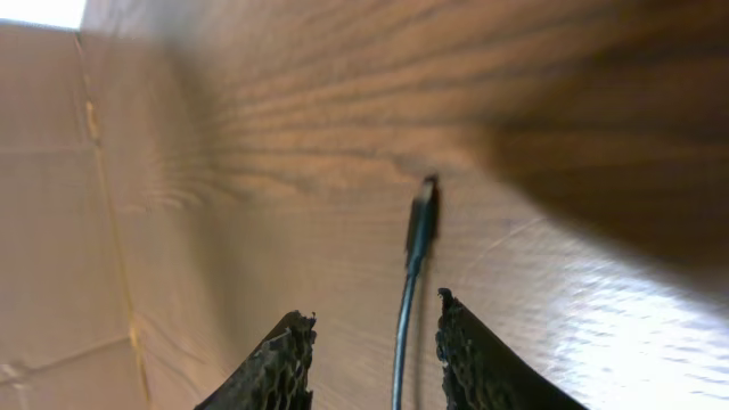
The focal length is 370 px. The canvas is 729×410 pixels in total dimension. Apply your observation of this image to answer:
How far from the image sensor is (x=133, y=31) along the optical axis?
0.42m

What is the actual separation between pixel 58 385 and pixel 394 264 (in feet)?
2.65

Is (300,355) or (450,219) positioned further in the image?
(450,219)

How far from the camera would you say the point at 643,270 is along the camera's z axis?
100 mm

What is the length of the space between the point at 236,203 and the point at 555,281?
0.771ft

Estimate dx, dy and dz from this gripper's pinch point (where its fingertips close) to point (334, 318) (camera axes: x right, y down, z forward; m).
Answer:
(-0.015, 0.032, 0.120)

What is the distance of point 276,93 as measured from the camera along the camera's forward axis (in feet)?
0.73

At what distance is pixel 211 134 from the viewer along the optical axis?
303 millimetres

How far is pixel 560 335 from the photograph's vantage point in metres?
0.12

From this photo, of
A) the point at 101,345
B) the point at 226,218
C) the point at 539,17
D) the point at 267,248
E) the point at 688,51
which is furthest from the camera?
the point at 101,345

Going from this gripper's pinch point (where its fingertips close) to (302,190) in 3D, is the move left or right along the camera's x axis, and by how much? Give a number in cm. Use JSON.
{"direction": "left", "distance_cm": 3.4}

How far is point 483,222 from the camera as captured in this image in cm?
13.4

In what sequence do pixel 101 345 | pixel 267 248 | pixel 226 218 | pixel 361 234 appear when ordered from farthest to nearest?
1. pixel 101 345
2. pixel 226 218
3. pixel 267 248
4. pixel 361 234

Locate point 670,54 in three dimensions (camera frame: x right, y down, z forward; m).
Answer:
(0.075, -0.036, 0.089)

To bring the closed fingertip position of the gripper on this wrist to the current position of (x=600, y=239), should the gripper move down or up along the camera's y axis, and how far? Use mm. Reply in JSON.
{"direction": "up", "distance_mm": 24}

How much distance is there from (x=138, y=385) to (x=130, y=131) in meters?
0.55

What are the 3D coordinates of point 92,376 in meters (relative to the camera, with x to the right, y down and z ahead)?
(-0.512, 0.331, 0.699)

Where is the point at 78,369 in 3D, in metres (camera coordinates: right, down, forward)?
(-0.528, 0.310, 0.682)

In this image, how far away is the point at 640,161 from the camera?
0.318 ft

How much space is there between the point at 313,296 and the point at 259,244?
0.228 ft

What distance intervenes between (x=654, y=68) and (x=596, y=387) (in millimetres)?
94

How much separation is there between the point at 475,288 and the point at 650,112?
7.9 cm

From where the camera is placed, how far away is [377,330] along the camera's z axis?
188mm

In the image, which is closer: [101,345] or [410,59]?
[410,59]

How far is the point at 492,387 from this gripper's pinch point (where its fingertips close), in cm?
4.2

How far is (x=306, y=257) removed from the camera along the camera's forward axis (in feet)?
0.74

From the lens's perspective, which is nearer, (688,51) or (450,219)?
(688,51)
